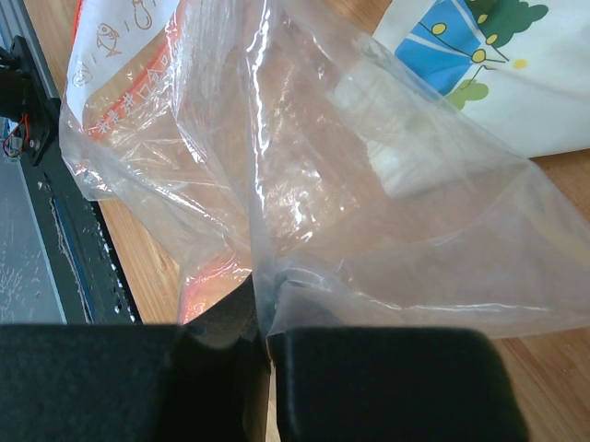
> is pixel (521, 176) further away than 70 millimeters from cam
yes
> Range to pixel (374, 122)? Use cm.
18.6 centimeters
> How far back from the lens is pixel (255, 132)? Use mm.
237 millimeters
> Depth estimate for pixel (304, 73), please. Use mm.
216 millimeters
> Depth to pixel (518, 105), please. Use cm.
14.6 centimeters
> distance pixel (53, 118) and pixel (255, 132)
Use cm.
34.7 centimeters
